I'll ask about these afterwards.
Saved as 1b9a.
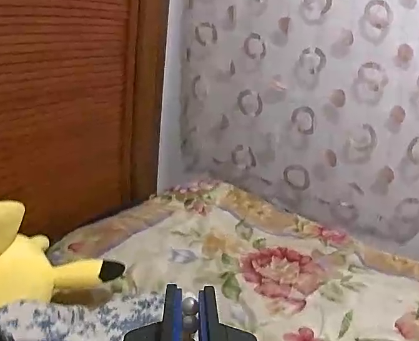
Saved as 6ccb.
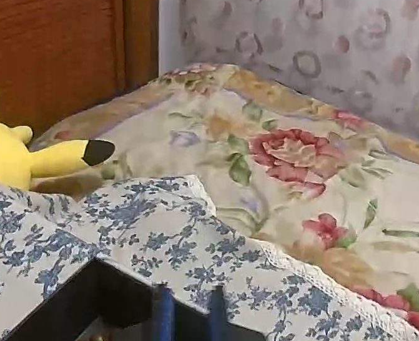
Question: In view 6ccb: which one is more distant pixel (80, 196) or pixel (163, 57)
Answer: Pixel (163, 57)

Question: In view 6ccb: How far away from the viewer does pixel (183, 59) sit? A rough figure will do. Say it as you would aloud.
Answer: Two hundred twenty-eight centimetres

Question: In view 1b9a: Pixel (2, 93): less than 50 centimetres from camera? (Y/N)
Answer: N

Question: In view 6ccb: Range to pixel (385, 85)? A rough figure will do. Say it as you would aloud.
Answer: One hundred seventy-six centimetres

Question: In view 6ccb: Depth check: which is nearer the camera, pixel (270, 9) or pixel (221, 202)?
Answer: Pixel (221, 202)

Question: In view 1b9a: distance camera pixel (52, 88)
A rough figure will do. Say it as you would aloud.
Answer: One hundred three centimetres

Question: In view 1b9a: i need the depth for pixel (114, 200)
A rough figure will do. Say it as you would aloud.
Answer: One hundred forty-one centimetres

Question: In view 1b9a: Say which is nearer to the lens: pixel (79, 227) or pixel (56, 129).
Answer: Pixel (56, 129)

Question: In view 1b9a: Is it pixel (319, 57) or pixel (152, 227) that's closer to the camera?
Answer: Pixel (152, 227)

